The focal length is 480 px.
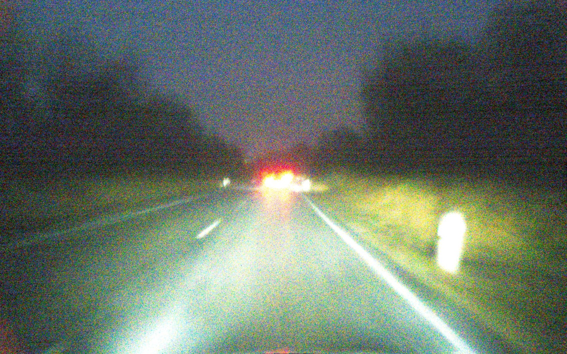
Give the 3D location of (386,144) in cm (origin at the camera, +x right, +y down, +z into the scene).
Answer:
(627, -179, 3055)

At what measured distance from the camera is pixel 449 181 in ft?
65.0

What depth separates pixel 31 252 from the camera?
9.47m

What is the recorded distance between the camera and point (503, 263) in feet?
34.7

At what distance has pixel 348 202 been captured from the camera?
27.5 metres

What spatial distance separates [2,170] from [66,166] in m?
6.62

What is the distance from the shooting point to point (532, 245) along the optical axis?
33.9 feet

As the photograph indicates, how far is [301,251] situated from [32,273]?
4.81 meters

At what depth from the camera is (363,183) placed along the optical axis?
37052 mm

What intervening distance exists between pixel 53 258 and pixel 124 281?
288 centimetres

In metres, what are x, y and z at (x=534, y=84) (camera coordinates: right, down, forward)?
(6.25, -2.17, 12.11)

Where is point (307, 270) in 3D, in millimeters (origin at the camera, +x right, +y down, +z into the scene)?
(319, 1479, 7672)

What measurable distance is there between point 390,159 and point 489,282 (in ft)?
76.4

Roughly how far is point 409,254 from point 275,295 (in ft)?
13.4

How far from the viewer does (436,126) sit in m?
21.5

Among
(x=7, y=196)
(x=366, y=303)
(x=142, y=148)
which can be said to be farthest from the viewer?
(x=142, y=148)

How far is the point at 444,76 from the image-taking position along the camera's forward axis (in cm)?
2068

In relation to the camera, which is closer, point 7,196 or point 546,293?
point 546,293

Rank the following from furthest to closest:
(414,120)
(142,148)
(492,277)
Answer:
(142,148)
(414,120)
(492,277)

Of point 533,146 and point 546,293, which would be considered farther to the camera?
point 533,146

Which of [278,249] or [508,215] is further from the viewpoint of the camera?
[508,215]

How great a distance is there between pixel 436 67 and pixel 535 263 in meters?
13.9

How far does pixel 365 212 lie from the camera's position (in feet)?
72.4
